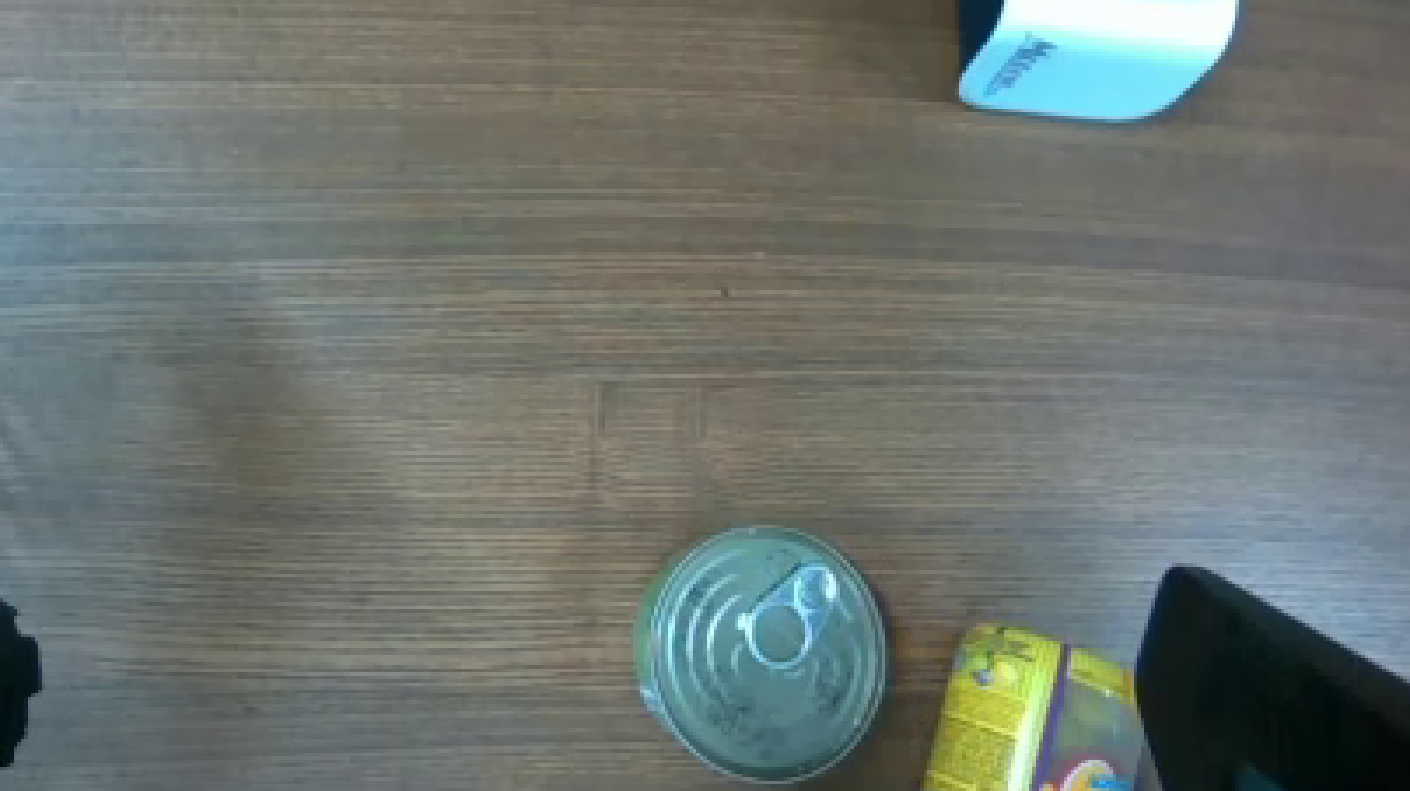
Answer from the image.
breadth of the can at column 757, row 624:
0.077 m
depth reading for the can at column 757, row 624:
0.352 m
